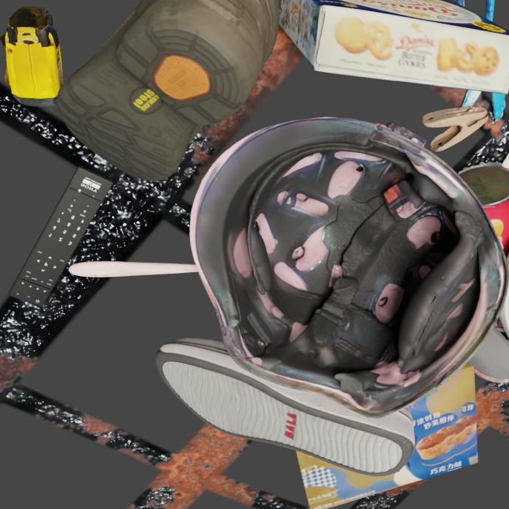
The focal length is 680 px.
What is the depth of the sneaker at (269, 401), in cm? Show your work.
Edge pixels: (156, 362), (412, 453)
Real size parallel to the image plane ≈ 26.5 cm
Apparent size = √((412 - 156)² + (453 - 362)²) = 272 px
Distance from the camera = focal length × real size / apparent size = 680 × 26.5 / 272 = 66.2 cm
